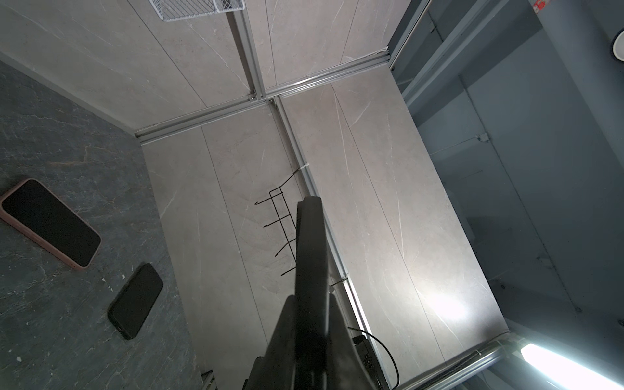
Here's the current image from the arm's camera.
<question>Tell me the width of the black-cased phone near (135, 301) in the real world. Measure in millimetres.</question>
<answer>78 mm</answer>
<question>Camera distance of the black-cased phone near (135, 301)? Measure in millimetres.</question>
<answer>459 mm</answer>
